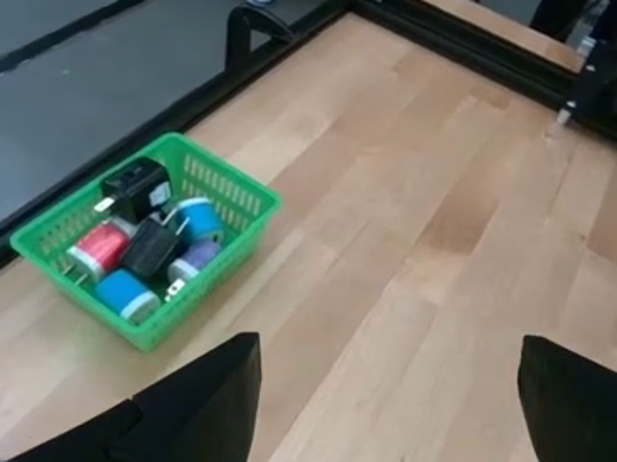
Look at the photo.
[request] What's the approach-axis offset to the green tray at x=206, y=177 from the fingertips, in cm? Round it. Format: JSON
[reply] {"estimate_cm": 34}
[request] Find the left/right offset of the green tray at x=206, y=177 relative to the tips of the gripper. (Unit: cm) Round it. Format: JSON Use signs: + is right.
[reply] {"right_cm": -12}
